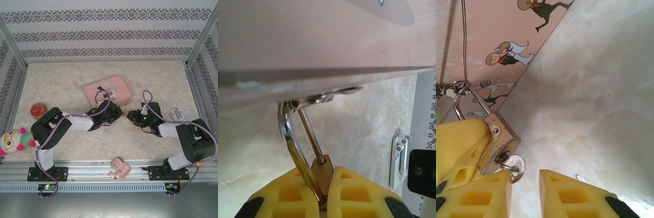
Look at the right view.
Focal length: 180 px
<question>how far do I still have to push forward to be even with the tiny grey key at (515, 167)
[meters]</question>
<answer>~0.009 meters</answer>
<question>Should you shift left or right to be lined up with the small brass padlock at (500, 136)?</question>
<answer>Left</answer>
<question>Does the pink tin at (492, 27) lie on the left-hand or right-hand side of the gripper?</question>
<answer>Left</answer>
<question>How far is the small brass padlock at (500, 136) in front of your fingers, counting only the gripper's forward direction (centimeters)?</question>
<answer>~1.8 centimeters</answer>
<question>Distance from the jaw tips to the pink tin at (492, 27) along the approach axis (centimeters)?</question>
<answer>~5.3 centimeters</answer>
